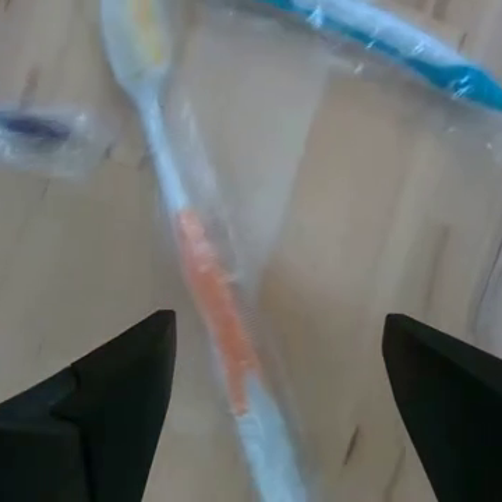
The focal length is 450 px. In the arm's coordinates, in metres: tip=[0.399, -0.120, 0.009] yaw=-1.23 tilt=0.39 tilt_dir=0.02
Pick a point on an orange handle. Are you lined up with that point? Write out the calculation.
Orange handle: at (209, 314)
Spot straight below the gripper: (267, 319)
Gap right in the image ≈ -0.016 m
Gap up in the image ≈ 0.002 m
Image right, in the arm's axes = (cos(yaw), sin(yaw)) = (cos(-1.23), sin(-1.23)) = (0.334, -0.942)
Image up, in the arm's axes = (-sin(yaw), cos(yaw)) = (0.942, 0.334)
Move = gap right × image right + gap up × image up = -0.016 × (0.334, -0.942) + 0.002 × (0.942, 0.334) = (-0.003, 0.016) m
Goal = tip + move = (0.399, -0.120) + (-0.003, 0.016) = (0.396, -0.104) m
Distance to move = √((-0.003)² + 0.016²) = 0.016 m
Lined up (within 0.02 m)? 0.016 < 0.02, so yes
